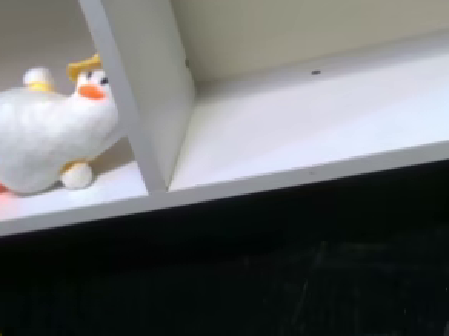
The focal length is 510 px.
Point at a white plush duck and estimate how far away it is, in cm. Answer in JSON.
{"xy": [45, 131], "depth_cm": 34.0}
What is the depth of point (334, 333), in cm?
30.4
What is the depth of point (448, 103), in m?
0.327
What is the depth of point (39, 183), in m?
0.358
